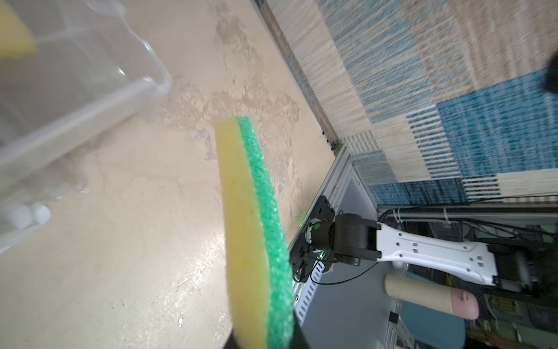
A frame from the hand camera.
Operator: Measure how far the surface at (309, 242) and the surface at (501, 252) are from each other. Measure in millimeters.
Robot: approx. 327 millimeters
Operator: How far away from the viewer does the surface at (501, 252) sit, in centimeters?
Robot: approx. 33.6 centimeters
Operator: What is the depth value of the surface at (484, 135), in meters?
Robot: approx. 0.435 meters
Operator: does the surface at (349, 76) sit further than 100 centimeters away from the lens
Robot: no
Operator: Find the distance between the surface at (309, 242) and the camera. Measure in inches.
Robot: approx. 17.2 inches
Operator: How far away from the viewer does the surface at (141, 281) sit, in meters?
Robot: approx. 0.254 meters
